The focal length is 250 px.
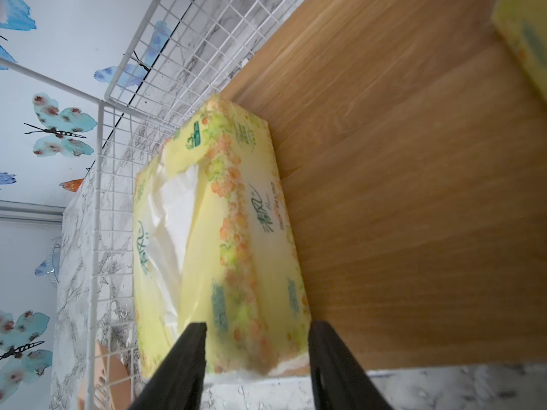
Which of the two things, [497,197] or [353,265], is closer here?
[497,197]

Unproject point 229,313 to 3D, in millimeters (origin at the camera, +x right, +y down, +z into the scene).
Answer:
(-18, 40, 99)

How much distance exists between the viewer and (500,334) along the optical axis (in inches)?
3.58

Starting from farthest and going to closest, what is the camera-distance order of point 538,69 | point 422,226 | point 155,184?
point 155,184 → point 422,226 → point 538,69

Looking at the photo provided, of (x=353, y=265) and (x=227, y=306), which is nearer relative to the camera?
(x=227, y=306)

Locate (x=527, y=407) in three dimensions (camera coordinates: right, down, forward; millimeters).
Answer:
(83, 63, 94)

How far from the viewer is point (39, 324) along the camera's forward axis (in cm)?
50.1

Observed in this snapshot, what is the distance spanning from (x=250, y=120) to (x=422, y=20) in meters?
0.09

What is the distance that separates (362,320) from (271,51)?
16.1cm

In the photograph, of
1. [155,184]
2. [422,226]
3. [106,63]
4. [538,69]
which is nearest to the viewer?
[538,69]

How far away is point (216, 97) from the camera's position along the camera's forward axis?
0.420 feet

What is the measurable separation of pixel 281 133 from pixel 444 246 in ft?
0.32

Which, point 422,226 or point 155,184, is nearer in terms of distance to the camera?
point 422,226

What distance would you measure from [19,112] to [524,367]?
0.59m

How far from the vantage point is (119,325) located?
0.28 metres

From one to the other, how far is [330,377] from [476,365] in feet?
0.18

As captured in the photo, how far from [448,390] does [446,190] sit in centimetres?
7.2

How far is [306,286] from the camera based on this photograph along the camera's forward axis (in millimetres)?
135

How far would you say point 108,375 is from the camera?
25.2 cm

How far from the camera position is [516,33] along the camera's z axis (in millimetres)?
87

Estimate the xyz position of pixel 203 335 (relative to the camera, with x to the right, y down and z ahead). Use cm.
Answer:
(-2.5, 4.3, 8.8)

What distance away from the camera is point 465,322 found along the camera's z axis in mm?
96

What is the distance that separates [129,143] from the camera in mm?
340
